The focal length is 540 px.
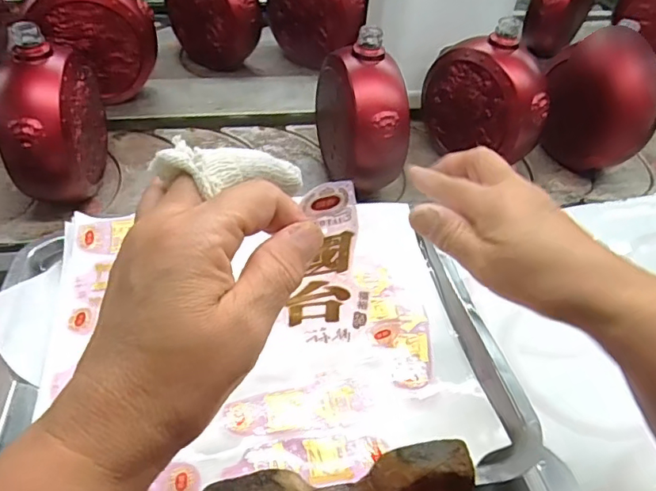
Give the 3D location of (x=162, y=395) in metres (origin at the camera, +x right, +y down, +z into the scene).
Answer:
(-0.054, 0.049, 0.176)

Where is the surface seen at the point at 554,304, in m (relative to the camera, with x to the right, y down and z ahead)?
(0.115, 0.030, 0.273)

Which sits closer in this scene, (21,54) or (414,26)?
(21,54)

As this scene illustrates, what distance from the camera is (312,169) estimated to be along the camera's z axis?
0.61m

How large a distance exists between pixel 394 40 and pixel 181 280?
1.616 feet

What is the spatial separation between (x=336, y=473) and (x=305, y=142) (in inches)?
16.11

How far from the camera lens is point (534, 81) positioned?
0.52 m

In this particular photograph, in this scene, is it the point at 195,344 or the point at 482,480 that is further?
the point at 482,480

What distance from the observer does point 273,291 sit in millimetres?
200

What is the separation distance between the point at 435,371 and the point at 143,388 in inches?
9.69

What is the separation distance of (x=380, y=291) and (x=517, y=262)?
170 millimetres

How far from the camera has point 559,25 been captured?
0.80 meters

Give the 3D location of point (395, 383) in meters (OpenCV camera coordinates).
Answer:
(0.046, 0.095, 0.367)

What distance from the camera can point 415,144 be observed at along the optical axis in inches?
25.80

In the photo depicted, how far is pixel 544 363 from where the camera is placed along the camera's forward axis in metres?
0.44

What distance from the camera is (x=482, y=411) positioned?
1.149 ft

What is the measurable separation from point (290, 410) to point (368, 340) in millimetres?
84

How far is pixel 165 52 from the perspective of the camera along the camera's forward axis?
767mm

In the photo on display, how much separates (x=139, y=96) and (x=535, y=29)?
588 millimetres

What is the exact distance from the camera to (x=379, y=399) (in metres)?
0.35

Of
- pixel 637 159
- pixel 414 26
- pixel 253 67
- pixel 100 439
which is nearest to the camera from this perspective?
pixel 100 439

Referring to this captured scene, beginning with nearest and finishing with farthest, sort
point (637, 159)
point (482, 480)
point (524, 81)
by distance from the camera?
point (482, 480) < point (524, 81) < point (637, 159)

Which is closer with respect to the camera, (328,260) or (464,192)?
(328,260)
